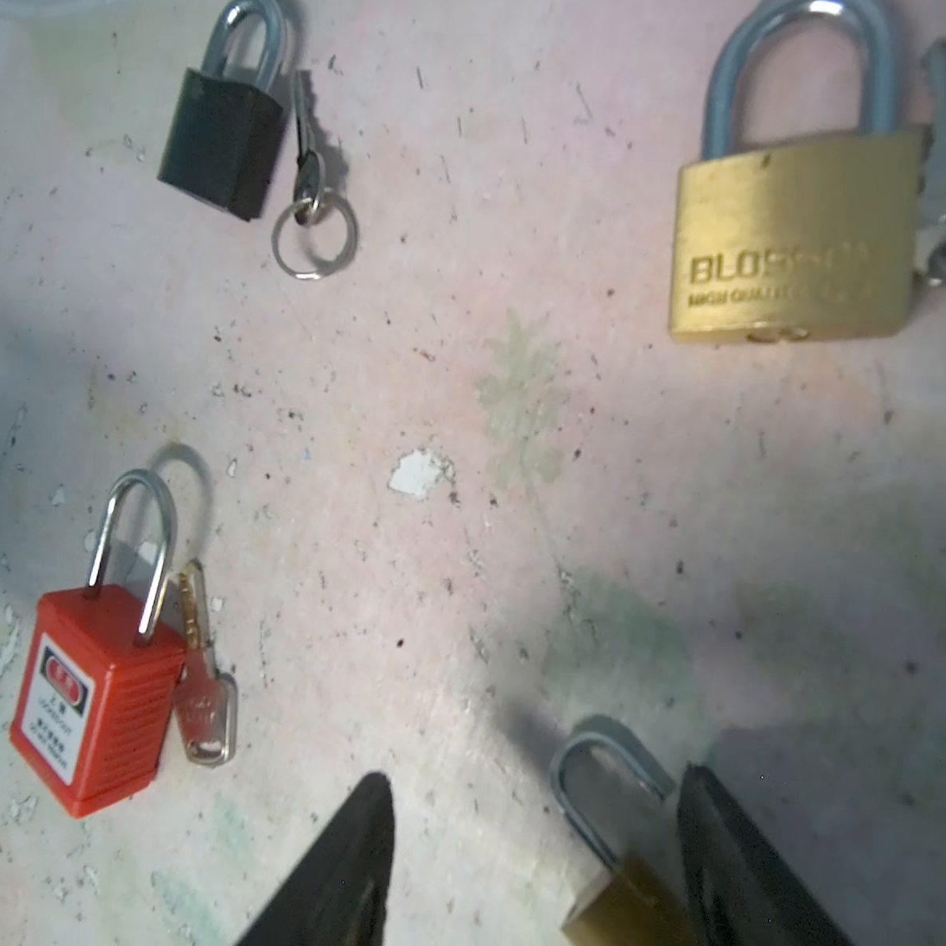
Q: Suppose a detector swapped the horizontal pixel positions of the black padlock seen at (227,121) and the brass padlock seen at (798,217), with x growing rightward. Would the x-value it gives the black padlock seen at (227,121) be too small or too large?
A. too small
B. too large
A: B
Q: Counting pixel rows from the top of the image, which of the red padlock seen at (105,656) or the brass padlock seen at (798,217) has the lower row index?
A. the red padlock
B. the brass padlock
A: B
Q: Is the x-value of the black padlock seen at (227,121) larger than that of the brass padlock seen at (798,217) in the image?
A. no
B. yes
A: A
